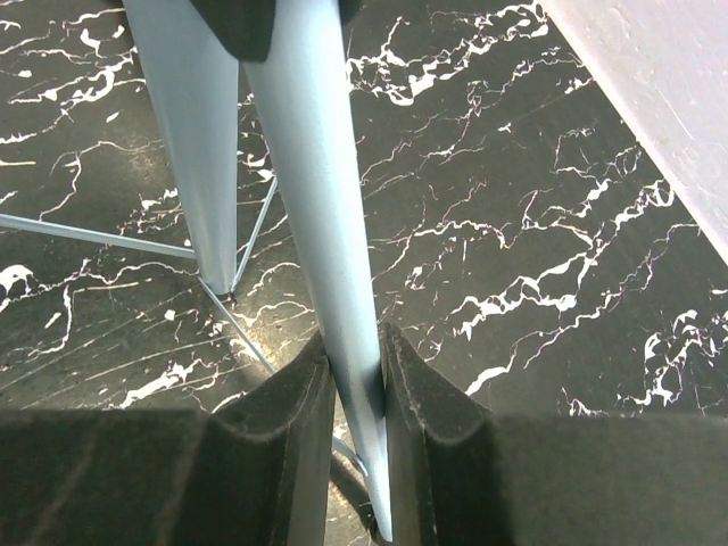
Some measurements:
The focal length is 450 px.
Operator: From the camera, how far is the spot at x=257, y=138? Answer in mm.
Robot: 326
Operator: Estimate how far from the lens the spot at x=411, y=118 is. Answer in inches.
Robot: 14.5
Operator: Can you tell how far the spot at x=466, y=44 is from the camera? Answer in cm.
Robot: 40.5
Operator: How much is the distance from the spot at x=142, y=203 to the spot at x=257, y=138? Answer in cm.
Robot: 9.3
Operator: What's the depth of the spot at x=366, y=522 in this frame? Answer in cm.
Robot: 28.1
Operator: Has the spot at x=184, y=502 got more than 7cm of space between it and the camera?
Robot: no
